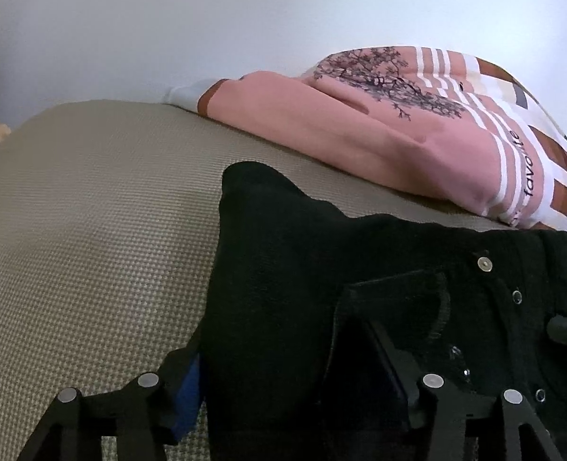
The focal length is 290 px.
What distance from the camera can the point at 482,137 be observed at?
0.704 feet

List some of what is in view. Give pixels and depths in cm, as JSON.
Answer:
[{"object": "beige woven bed", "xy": [66, 258], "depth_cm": 13.6}, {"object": "pink striped pillow", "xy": [406, 139], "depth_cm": 21.3}]

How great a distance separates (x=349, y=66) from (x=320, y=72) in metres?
0.04

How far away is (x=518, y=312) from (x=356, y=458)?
0.403 ft

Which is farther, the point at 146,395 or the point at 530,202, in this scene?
the point at 530,202

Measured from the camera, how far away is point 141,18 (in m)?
0.30

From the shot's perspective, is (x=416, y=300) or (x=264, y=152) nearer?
(x=416, y=300)

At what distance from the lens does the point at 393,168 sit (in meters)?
0.23

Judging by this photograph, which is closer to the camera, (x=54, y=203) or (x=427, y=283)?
(x=427, y=283)

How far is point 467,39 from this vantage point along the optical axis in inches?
11.78

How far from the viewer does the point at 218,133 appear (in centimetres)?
26.0

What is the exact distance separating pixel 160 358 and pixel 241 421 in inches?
2.12

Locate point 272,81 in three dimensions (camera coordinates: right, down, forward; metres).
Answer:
(-0.011, -0.145, 0.257)

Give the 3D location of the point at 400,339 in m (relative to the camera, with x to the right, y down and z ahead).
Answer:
(0.052, 0.048, 0.117)

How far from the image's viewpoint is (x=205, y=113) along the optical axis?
27.6 cm

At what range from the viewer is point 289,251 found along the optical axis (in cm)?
12.1

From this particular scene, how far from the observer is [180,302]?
0.14 m

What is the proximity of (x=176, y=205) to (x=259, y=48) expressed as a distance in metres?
0.29
